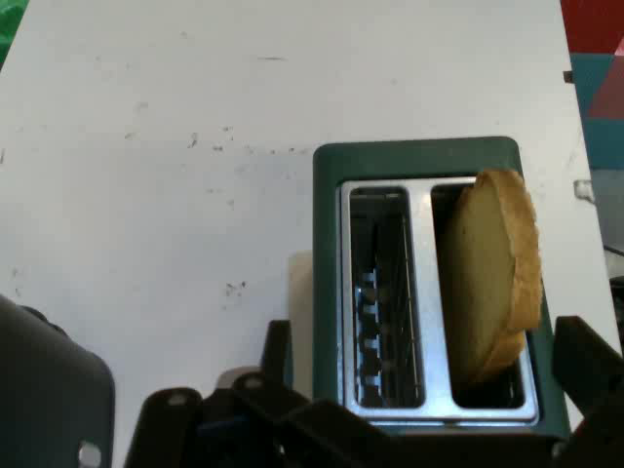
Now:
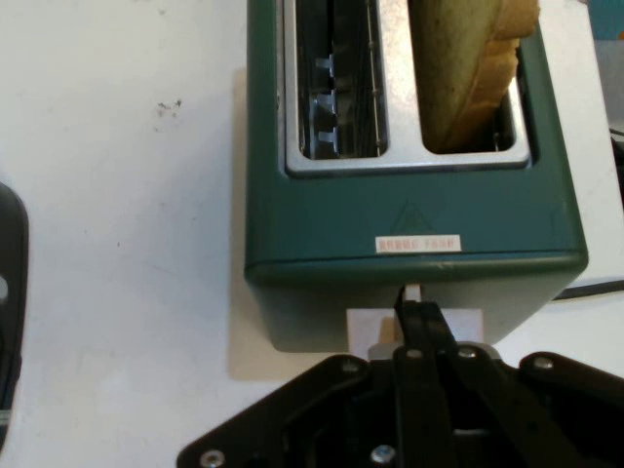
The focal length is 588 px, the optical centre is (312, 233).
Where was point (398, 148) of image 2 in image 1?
[433, 401]
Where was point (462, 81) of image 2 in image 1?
[482, 342]
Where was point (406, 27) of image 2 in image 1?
[437, 292]
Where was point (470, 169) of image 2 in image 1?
[490, 422]
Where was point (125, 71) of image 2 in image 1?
[199, 254]
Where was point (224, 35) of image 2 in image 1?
[283, 223]
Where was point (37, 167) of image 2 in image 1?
[124, 339]
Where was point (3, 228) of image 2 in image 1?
[98, 403]
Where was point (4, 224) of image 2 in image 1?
[99, 399]
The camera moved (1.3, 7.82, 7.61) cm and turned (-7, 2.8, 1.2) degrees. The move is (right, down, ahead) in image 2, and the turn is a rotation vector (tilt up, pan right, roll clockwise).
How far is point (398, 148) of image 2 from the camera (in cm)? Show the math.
Same point in image 1: (433, 401)
Lens distortion: small
Without the rotation = (433, 401) rotated by (7, -2.8, -1.2) degrees = (403, 322)
Shift in y = 322 - 148 = 174 px
Pixels from centre = 322 - 233 = 89 px
Depth = (focal length * move down - pixels from centre * move ahead) / shift = (588 * 7.82 - 89 * 7.61) / 174 = (4598.16 - 677.29) / 174 = 3920.87 / 174 = 22.5 cm
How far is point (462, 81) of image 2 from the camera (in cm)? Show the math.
Same point in image 1: (482, 342)
Lens distortion: small
Without the rotation = (482, 342) rotated by (7, -2.8, -1.2) degrees = (450, 265)
Shift in y = 265 - 81 = 184 px
Pixels from centre = 265 - 233 = 32 px
Depth = (focal length * move down - pixels from centre * move ahead) / shift = (588 * 7.82 - 32 * 7.61) / 184 = (4598.16 - 243.52) / 184 = 4354.64 / 184 = 23.7 cm
